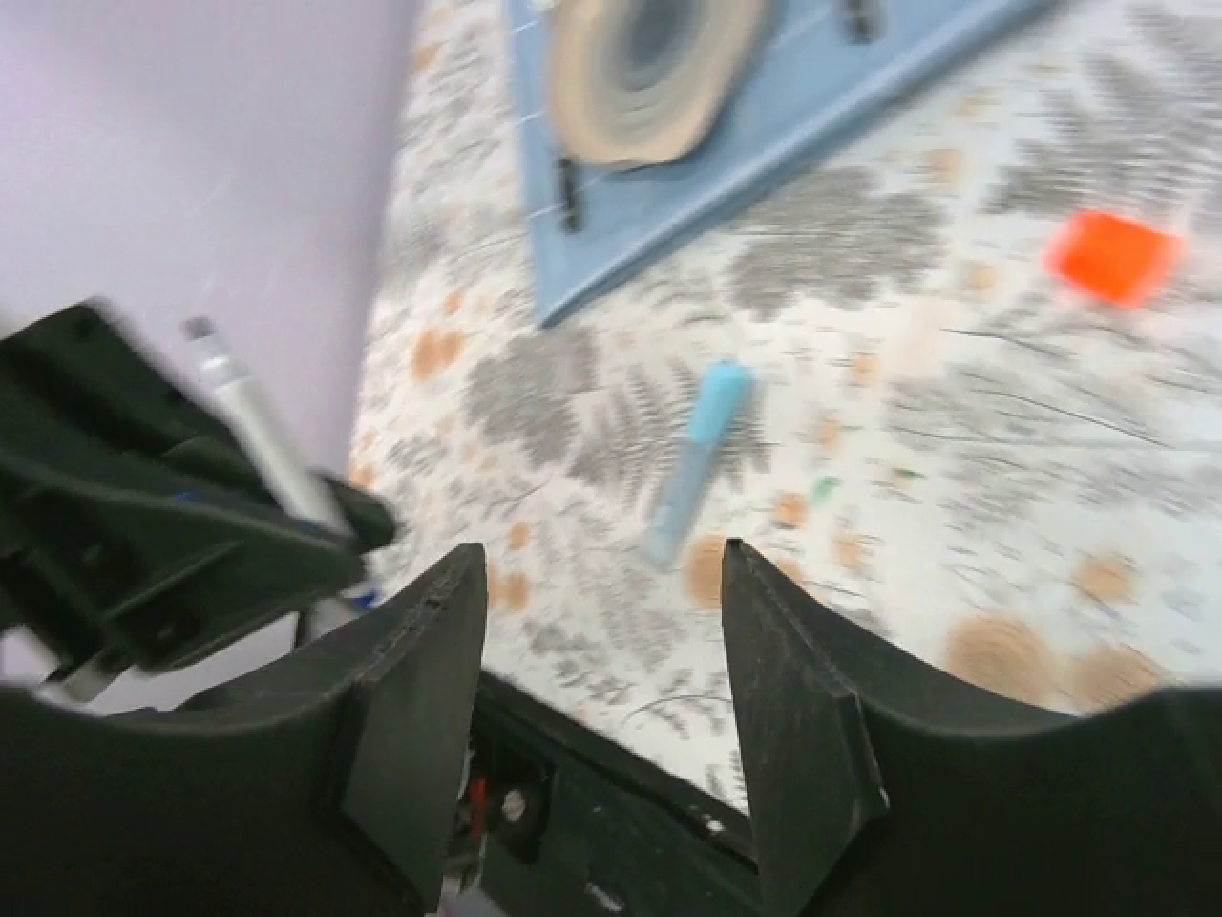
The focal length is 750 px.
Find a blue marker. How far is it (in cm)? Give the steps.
Pixel: (722, 396)
Opposite edges: (660, 566), (734, 363)
Size in pixels = sqrt((734 - 660)^2 + (566 - 363)^2) = 216 px
True size: about 12.2 cm
Depth = focal length * true size / size in pixels = 750 * 12.2 / 216 = 42.4 cm
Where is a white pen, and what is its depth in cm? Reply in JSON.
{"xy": [294, 486], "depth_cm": 19.4}
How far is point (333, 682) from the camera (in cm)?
8.0
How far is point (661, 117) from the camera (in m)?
0.45
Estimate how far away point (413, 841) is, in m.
0.09
